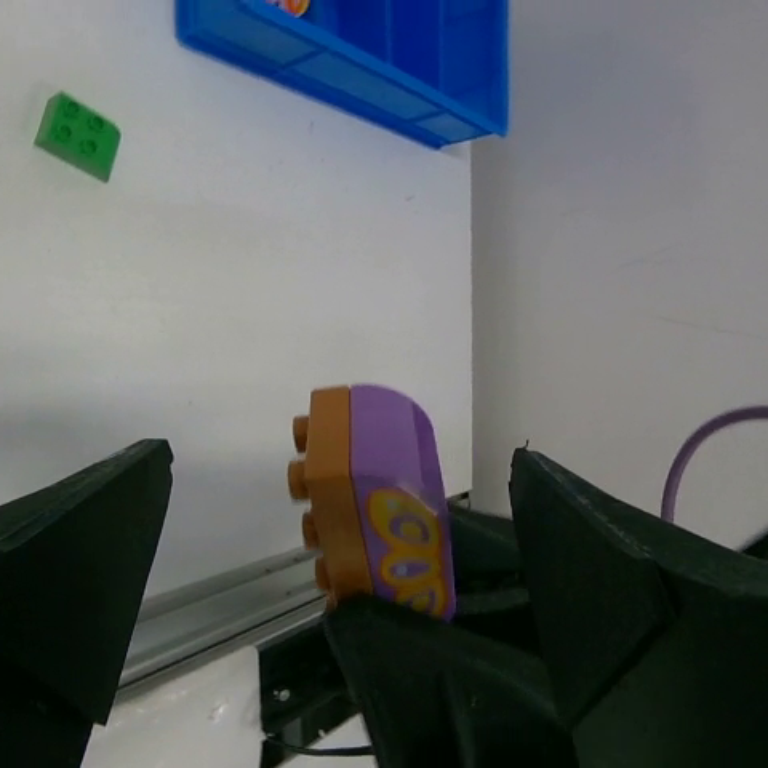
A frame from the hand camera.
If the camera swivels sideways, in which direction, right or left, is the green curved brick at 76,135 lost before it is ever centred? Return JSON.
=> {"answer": "right"}
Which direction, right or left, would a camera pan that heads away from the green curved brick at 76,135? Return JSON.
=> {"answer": "right"}
